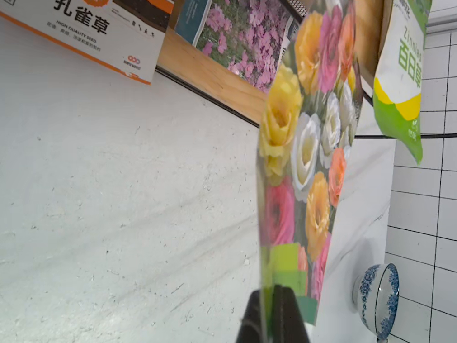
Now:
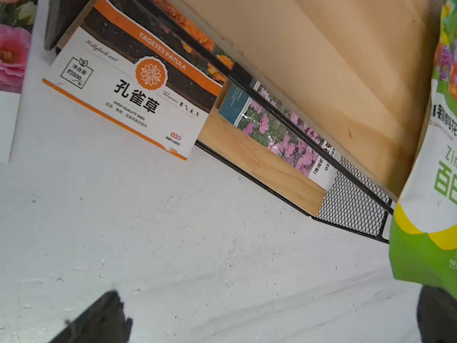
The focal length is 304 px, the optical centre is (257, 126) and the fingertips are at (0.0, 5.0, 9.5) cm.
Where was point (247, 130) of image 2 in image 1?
[206, 50]
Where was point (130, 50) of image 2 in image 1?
out of view
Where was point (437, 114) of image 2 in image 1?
out of view
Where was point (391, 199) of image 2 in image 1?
[363, 85]
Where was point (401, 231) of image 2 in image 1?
[379, 102]
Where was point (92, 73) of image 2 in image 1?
out of view
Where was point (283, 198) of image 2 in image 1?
[247, 120]
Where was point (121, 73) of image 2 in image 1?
out of view
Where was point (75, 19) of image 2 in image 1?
out of view
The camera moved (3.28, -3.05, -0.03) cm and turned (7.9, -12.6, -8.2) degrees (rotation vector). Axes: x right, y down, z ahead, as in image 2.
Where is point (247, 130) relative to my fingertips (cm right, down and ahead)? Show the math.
Same point in image 1: (206, 50)
Lens distortion: small, but non-square pixels can throw off triangulation
Depth by eye ≈ 28.3 cm
Right of the camera = (x − centre x) × depth ÷ focal length = (247 − 257) × 28.3 ÷ 304 = -0.9 cm
Down from the camera = (y − centre y) × depth ÷ focal length = (130 − 126) × 28.3 ÷ 304 = 0.4 cm
Offset = (right, down, depth) − fingertips = (-0.9, 0.4, 28.3) − (0.0, 5.0, 9.5) = (-0.9, -4.6, 18.8) cm
Between the fingers? no
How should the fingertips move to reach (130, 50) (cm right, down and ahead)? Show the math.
Same point in image 1: out of view, so can't triangulate
Depth by eye ≈ 22.5 cm
Right of the camera ≈ -9.4 cm
Down from the camera ≈ -5.3 cm
Offset = (right, down, depth) − fingertips = (-9.4, -5.3, 22.5) − (0.0, 5.0, 9.5) = (-9.4, -10.3, 13.0) cm
Between the fingers? no
